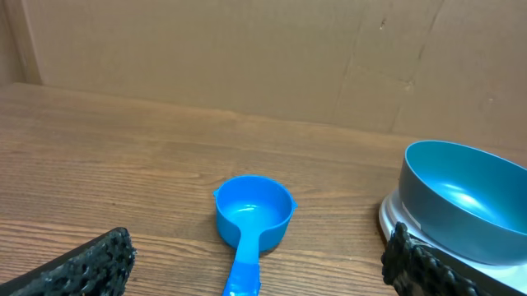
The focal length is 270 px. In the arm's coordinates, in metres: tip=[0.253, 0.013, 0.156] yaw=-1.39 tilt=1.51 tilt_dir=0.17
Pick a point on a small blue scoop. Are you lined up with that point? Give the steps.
Small blue scoop: pixel (255, 202)
Spot straight below the gripper: below the picture
Offset right in the picture ≈ 0.014 m
Offset up in the picture ≈ 0.199 m
Picture right, in the arm's axes = (cos(yaw), sin(yaw)) = (cos(-1.39), sin(-1.39)) = (0.180, -0.984)
Picture up, in the arm's axes = (-sin(yaw), cos(yaw)) = (0.984, 0.180)
Move = offset right × picture right + offset up × picture up = 0.014 × (0.180, -0.984) + 0.199 × (0.984, 0.180) = (0.198, 0.022) m
New position = tip + move = (0.253, 0.013) + (0.198, 0.022) = (0.451, 0.035) m
Length of the move = √(0.198² + 0.022²) = 0.199 m
Lined up (within 0.02 m)? 0.199 ≥ 0.02, so no
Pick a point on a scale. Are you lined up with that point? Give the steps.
Scale: pixel (509, 275)
Spot straight below the gripper: below the picture
Offset right in the picture ≈ 0.283 m
Offset up in the picture ≈ 0.111 m
Picture right, in the arm's axes = (cos(yaw), sin(yaw)) = (cos(-1.39), sin(-1.39)) = (0.180, -0.984)
Picture up, in the arm's axes = (-sin(yaw), cos(yaw)) = (0.984, 0.180)
Move = offset right × picture right + offset up × picture up = 0.283 × (0.180, -0.984) + 0.111 × (0.984, 0.180) = (0.160, -0.258) m
New position = tip + move = (0.253, 0.013) + (0.160, -0.258) = (0.413, -0.245) m
Length of the move = √(0.160² + (-0.258)²) = 0.304 m
Lined up (within 0.02 m)? 0.304 ≥ 0.02, so no
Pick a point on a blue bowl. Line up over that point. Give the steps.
Blue bowl: pixel (464, 186)
Spot straight below the gripper: below the picture
Offset right in the picture ≈ 0.297 m
Offset up in the picture ≈ 0.226 m
Picture right, in the arm's axes = (cos(yaw), sin(yaw)) = (cos(-1.39), sin(-1.39)) = (0.180, -0.984)
Picture up, in the arm's axes = (-sin(yaw), cos(yaw)) = (0.984, 0.180)
Move = offset right × picture right + offset up × picture up = 0.297 × (0.180, -0.984) + 0.226 × (0.984, 0.180) = (0.276, -0.252) m
New position = tip + move = (0.253, 0.013) + (0.276, -0.252) = (0.529, -0.239) m
Length of the move = √(0.276² + (-0.252)²) = 0.374 m
Lined up already (within 0.02 m)? 0.374 ≥ 0.02, so no
